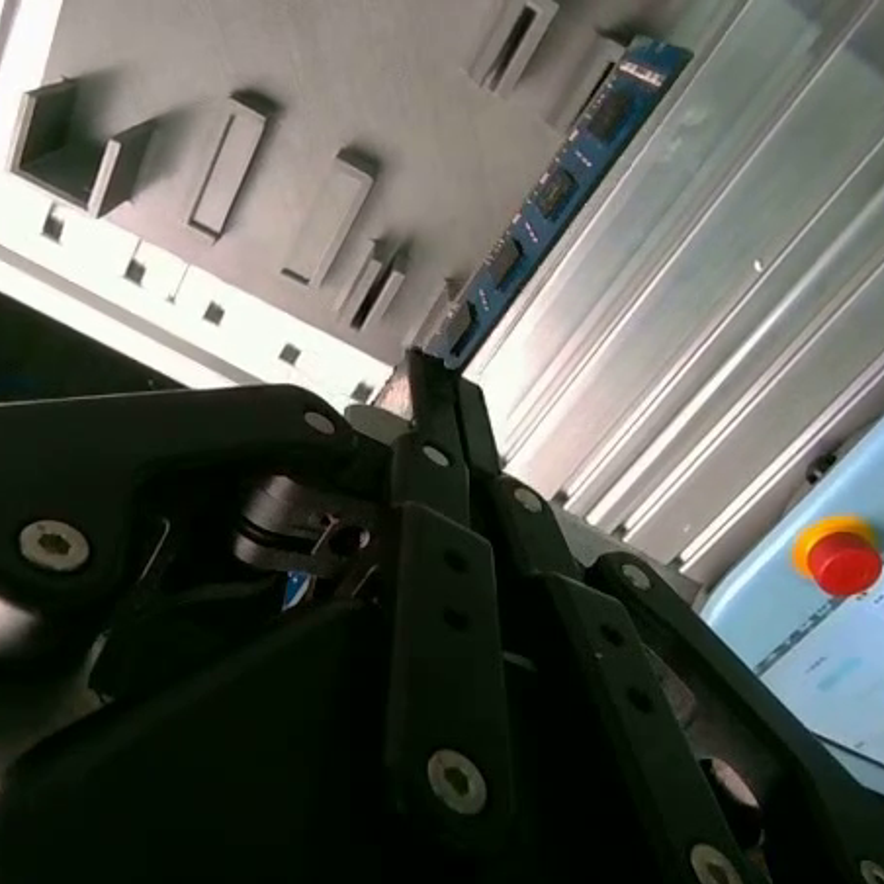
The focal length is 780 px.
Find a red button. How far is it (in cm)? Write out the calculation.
Location: (843, 562)
Opposite edges: (830, 534), (859, 592)
Apparent span = sqrt((859 - 830)^2 + (592 - 534)^2) = 65 px
Real span ≈ 3.0 cm
Depth = focal length * real span / apparent span = 780 * 3.0 / 65 = 36.0 cm
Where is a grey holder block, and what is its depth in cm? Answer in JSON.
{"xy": [88, 175], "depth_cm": 31.3}
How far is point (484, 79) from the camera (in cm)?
28.4
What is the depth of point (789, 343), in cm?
35.3
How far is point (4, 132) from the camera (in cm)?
32.5
